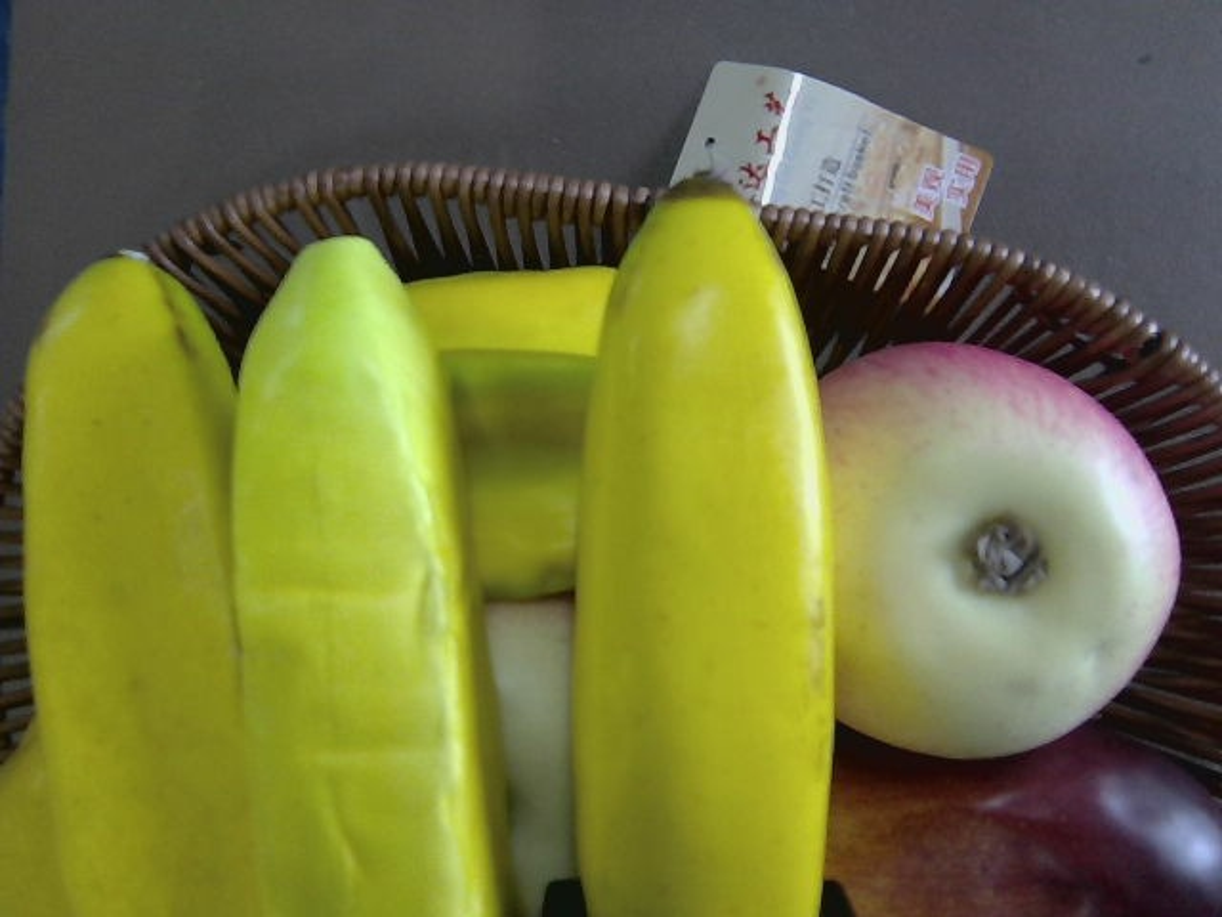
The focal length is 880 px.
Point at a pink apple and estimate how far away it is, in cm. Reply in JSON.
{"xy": [1007, 543], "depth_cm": 14.7}
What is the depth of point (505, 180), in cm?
18.3
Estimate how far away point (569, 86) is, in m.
0.224
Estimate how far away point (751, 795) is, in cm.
12.4
